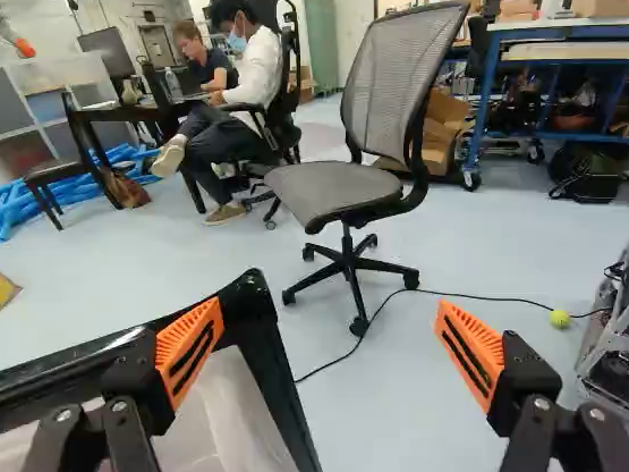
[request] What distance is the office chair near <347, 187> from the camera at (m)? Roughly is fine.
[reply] 0.96 m.
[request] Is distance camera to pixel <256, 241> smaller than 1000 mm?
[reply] No.
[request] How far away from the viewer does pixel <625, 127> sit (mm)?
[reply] 1445 mm.
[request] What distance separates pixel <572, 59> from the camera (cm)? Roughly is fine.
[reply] 143 cm.
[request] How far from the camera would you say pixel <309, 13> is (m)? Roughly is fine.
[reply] 5.59 m.
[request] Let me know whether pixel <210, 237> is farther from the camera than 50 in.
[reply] Yes.
